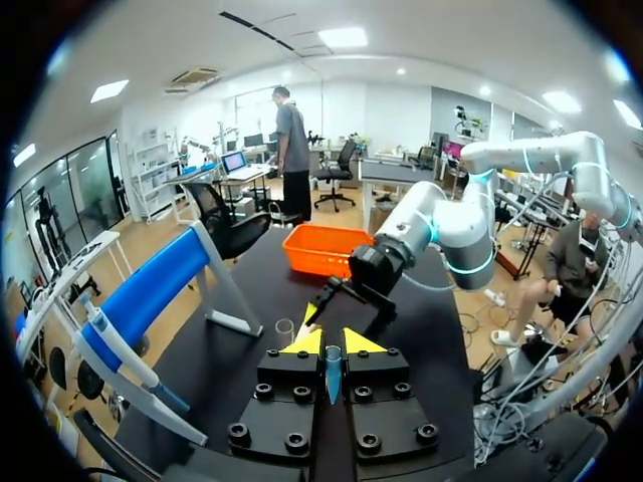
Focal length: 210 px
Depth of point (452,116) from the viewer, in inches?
148.5
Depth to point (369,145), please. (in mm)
4585
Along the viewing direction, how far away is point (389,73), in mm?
3192
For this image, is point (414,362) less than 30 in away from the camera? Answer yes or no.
yes
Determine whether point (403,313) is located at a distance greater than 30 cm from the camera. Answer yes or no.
yes
